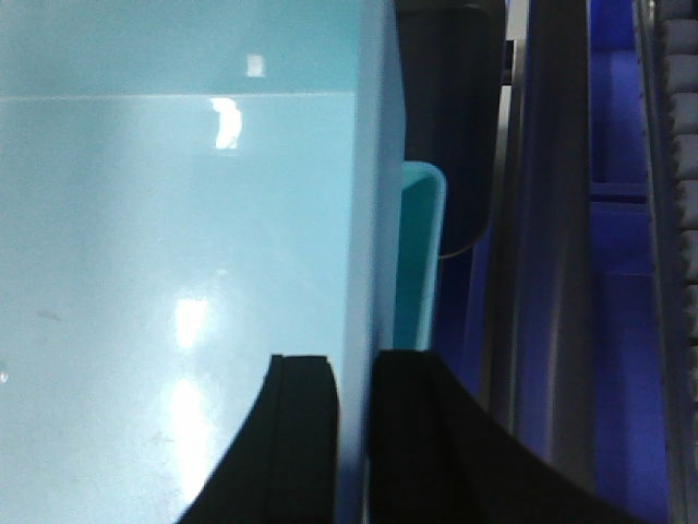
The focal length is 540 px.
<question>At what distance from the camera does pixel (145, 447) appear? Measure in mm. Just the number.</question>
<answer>206</answer>
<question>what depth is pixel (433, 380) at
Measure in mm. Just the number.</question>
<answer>101</answer>
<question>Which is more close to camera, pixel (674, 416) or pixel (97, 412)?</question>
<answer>pixel (97, 412)</answer>
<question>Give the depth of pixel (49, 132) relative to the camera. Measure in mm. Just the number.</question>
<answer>239</answer>
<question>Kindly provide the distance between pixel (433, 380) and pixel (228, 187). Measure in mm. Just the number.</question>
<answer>145</answer>
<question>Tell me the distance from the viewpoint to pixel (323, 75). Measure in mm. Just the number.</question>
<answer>215</answer>
